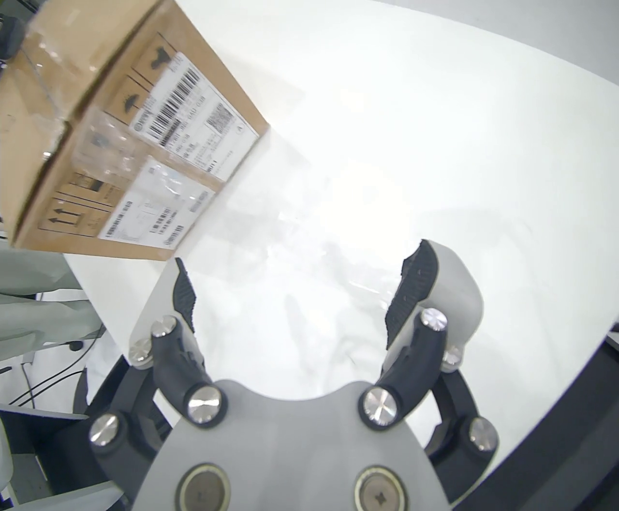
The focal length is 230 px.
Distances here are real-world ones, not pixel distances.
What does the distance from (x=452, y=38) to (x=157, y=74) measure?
282 mm

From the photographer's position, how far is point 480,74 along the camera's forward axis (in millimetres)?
206

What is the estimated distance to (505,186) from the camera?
0.192m

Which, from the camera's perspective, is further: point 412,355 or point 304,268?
point 304,268

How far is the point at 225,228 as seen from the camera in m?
0.287

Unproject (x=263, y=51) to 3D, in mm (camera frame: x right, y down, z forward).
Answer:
(-52, -269, 302)

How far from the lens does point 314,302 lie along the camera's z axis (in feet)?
0.783

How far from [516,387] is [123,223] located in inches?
14.85

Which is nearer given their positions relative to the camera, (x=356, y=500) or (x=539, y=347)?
(x=356, y=500)

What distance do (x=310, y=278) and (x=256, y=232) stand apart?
8.5 cm

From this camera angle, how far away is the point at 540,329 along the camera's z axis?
0.172 meters

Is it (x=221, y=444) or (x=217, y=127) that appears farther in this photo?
(x=217, y=127)

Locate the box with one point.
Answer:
(96, 145)

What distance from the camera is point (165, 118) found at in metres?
0.174

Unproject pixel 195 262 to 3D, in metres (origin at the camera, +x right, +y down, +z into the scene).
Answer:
(-0.137, 0.018, 0.296)

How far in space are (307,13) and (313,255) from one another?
32.5cm

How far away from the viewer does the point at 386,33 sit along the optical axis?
0.800 ft

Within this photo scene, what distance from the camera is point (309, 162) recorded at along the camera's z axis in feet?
0.850
